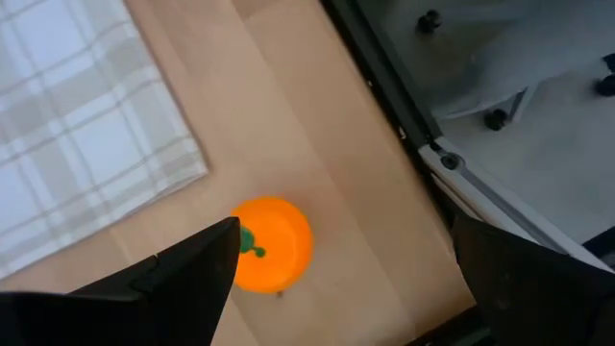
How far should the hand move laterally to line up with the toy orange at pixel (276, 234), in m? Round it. left: 0.03
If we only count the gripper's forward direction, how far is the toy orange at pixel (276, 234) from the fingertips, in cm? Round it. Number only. 3
